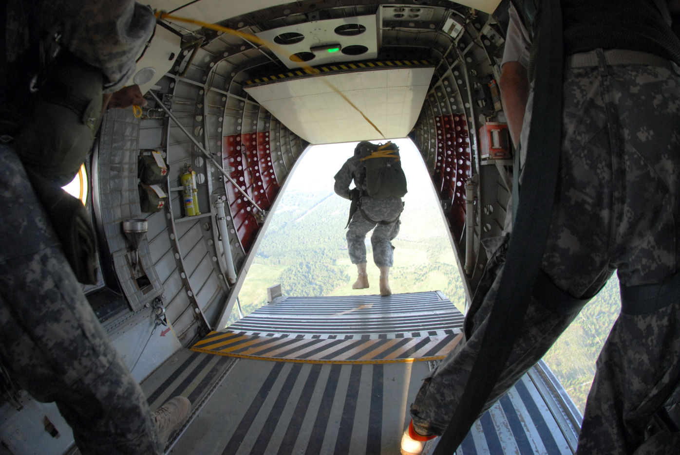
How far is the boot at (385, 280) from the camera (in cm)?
287.0
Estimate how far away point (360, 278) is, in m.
2.845
